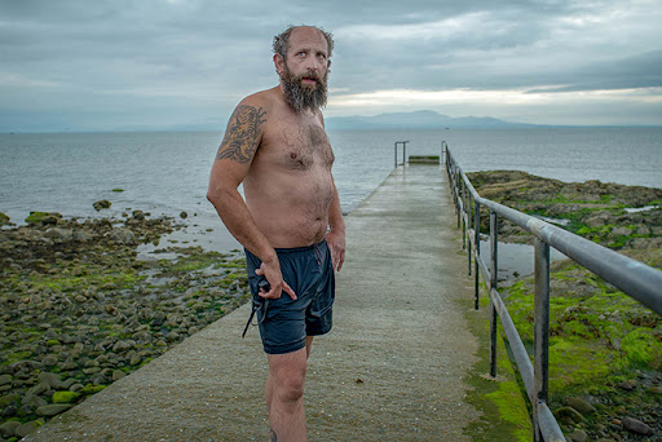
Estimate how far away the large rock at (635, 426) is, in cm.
344.0
